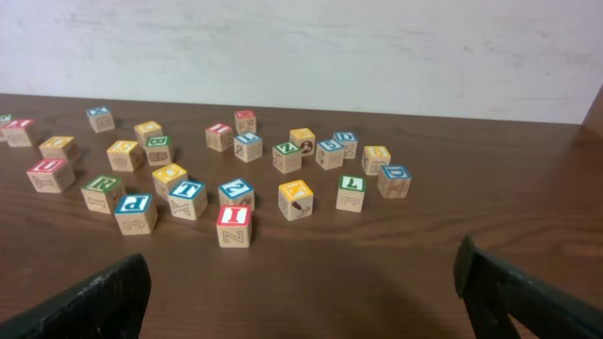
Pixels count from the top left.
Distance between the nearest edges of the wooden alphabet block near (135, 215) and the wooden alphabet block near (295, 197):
12.9 centimetres
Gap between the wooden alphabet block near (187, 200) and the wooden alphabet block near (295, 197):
8.0 centimetres
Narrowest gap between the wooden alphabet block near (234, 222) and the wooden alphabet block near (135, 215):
7.1 centimetres
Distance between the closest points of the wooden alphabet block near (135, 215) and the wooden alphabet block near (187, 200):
1.3 centimetres
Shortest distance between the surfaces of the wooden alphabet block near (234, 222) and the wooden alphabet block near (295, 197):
4.1 centimetres
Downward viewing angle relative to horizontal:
34°
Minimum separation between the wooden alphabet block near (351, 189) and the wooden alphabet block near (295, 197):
3.1 centimetres
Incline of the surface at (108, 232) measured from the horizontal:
0°
